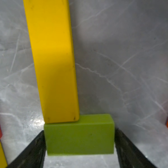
1. The lime-green block at (79, 135) — depth? Report lengths in millimeters. Reply in plain English.
Depth: 80 mm.
2. To get the tool pointing straight at the lime-green block at (79, 135), which way do I go and by how much? Report lengths in millimeters. Reply in plain English.
Move 2 mm to the right and 15 mm up to align with the lime-green block at (79, 135).
